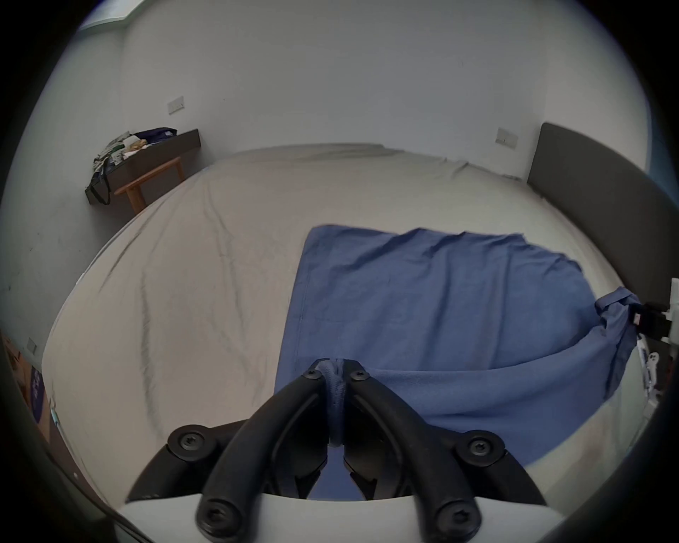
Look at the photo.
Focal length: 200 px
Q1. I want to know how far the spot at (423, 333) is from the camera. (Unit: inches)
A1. 8.2 inches

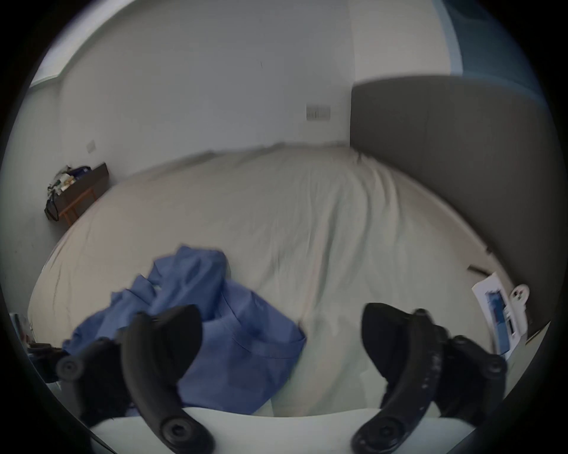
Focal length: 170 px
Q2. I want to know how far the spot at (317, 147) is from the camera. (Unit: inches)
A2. 40.4 inches

